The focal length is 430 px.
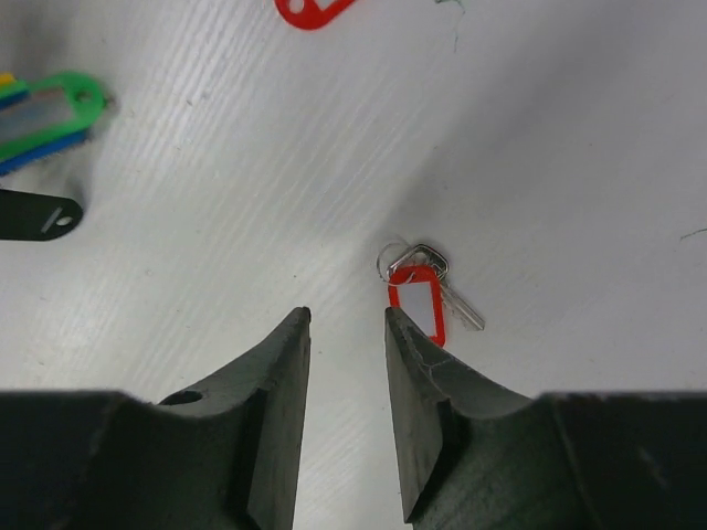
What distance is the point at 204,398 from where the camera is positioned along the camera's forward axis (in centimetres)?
7.3

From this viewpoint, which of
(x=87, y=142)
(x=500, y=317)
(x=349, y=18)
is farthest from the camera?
(x=500, y=317)

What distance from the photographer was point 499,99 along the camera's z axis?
0.505ft

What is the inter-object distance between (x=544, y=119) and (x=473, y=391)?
0.392 feet

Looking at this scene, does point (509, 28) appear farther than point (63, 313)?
No

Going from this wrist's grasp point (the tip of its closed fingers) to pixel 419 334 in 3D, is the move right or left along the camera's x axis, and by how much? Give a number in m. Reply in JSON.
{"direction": "right", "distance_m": 0.020}

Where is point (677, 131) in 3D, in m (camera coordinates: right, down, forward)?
(0.119, -0.050, 0.157)

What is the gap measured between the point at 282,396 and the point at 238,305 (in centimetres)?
11.8

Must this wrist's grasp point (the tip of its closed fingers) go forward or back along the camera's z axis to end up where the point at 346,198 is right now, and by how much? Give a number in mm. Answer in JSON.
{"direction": "forward", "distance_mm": 22}

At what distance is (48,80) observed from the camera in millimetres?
150

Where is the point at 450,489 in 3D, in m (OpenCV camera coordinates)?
(0.014, 0.033, 0.063)

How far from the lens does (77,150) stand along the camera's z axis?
16.6 cm

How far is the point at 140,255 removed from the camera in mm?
185

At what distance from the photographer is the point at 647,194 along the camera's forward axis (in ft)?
0.550

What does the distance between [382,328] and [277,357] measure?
106 millimetres

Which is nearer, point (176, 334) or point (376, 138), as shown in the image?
point (376, 138)

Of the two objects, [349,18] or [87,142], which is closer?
[349,18]

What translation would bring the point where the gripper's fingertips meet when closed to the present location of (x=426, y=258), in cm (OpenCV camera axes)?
(3.3, -2.0, 3.2)

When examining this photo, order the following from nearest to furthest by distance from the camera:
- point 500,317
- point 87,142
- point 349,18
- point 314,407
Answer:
1. point 349,18
2. point 87,142
3. point 500,317
4. point 314,407

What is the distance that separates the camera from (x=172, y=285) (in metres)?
0.191

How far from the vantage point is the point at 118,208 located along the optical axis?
0.577 ft

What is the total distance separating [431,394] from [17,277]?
0.663 ft

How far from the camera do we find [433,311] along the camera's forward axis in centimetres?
19.3

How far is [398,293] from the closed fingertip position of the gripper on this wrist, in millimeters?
46

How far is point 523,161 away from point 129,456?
6.43 inches

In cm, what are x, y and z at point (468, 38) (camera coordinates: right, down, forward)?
(3.9, -7.8, 14.6)

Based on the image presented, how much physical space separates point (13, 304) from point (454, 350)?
206 millimetres
